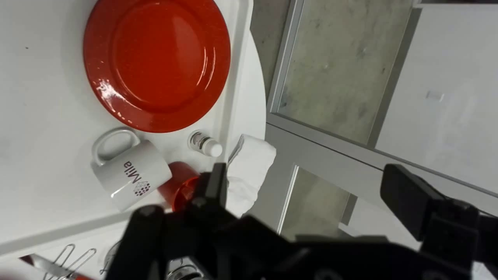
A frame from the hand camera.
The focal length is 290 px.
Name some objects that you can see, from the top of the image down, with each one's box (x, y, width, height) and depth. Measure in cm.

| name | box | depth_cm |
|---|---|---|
| red plate | [83, 0, 147, 133] | 47.5 |
| white tray | [0, 0, 253, 261] | 43.7 |
| white mug | [92, 128, 80, 83] | 43.7 |
| small white bottle | [188, 130, 35, 27] | 55.0 |
| white cloth | [226, 134, 50, 83] | 69.9 |
| red cup | [158, 161, 42, 51] | 50.0 |

